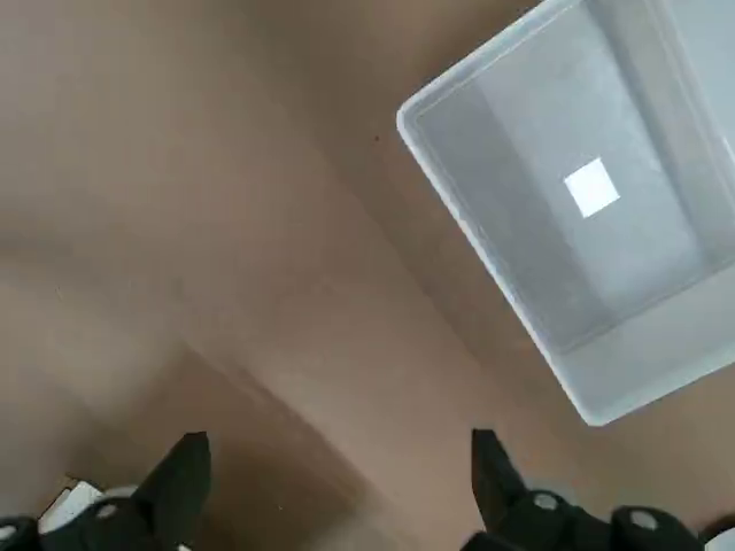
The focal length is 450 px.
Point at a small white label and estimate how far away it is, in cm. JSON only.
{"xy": [590, 186], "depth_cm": 41.0}
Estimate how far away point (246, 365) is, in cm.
48.8
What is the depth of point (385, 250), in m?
0.436
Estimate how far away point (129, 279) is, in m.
0.456
